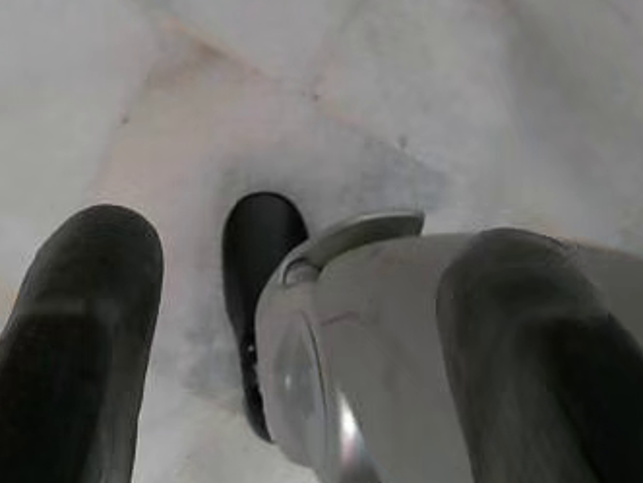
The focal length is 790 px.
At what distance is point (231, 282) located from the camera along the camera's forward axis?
0.60 meters

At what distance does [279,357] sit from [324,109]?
0.969 ft

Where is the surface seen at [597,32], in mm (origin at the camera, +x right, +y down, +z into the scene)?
(216, -165, 642)

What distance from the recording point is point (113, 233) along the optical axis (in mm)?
95

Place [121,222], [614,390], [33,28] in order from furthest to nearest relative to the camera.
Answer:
1. [33,28]
2. [121,222]
3. [614,390]

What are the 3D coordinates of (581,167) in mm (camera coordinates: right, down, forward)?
(204, -59, 645)

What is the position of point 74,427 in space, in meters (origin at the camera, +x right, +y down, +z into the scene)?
(-0.020, 0.015, 0.060)

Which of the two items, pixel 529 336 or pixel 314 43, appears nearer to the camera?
pixel 529 336

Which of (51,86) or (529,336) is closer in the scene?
(529,336)

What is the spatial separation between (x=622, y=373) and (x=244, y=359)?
1.823ft

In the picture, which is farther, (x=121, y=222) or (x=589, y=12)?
(x=589, y=12)

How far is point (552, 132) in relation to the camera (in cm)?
64.1

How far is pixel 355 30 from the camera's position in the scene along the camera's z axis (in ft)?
2.05

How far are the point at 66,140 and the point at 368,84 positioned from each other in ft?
0.80

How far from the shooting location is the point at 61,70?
605mm

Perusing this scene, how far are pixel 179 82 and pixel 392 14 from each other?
17.6 centimetres

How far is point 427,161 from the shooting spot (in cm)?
63.2

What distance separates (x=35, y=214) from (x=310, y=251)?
304mm

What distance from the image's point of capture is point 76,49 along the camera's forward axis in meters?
0.61

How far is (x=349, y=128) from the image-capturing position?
2.053 feet

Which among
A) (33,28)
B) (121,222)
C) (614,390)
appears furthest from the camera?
(33,28)

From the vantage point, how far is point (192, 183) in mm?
617

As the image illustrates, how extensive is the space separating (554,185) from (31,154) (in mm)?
416
